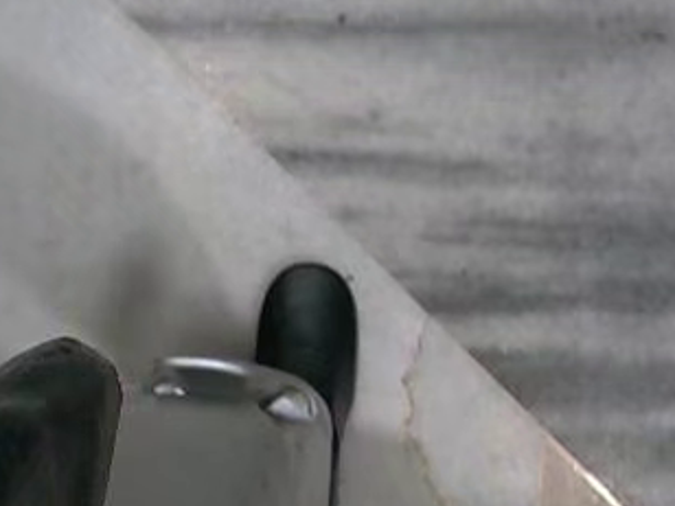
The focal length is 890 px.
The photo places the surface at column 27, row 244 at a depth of 620 mm.
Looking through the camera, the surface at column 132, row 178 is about 620 mm away.
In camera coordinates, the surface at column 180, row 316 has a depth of 620 mm.
